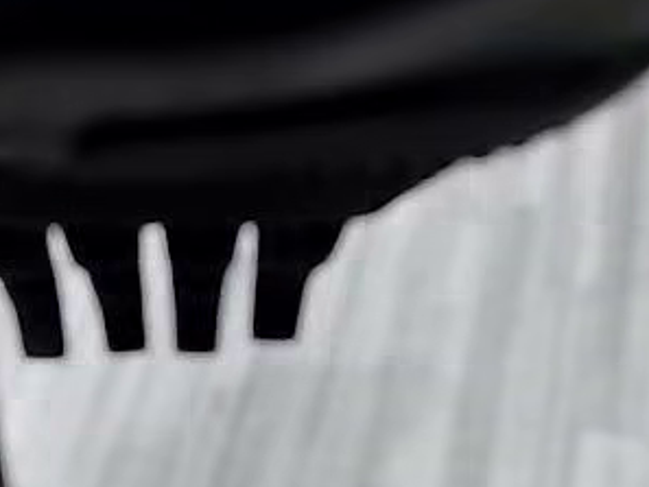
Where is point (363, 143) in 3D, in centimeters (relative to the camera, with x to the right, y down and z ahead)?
(0.3, -0.9, 6.7)

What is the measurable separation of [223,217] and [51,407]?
66.8 centimetres

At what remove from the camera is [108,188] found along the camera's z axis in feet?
0.219

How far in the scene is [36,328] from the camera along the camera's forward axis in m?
0.124

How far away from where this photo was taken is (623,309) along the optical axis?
0.754 metres

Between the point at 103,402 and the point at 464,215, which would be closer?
the point at 103,402

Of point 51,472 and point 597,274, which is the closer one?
point 51,472

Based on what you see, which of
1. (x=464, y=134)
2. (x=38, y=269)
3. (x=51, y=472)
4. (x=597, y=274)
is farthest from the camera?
(x=597, y=274)

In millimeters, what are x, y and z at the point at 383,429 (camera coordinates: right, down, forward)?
(59, 185, 660)

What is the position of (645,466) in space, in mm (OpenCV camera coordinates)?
(289, 207, 649)

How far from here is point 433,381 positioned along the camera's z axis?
2.280ft

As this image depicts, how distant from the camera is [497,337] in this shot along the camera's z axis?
72.8cm

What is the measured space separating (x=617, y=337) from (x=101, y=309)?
2.290 ft

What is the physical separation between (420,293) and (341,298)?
0.276 ft

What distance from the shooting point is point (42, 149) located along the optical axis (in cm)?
5.8

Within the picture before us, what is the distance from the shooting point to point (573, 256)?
0.793 meters

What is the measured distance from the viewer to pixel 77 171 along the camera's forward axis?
0.062 metres

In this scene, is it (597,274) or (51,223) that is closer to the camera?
(51,223)

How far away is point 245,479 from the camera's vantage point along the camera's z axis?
0.620 meters

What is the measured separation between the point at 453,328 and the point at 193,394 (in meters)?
0.284

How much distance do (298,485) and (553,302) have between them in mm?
337

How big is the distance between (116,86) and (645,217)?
0.855 meters

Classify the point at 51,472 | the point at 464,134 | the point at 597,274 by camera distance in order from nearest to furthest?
1. the point at 464,134
2. the point at 51,472
3. the point at 597,274
